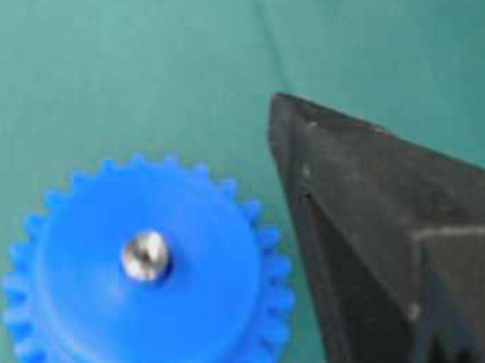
would the silvery shaft be more than 3 cm across

No.

What's the depth to the silvery shaft?

23.0 cm.

